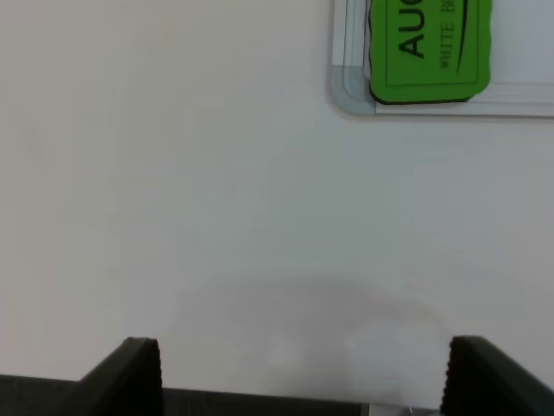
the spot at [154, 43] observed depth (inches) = 12.9
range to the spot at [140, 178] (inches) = 13.2
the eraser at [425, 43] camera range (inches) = 11.4
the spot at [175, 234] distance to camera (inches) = 13.3
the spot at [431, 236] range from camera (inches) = 12.9
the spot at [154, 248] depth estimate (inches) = 13.4
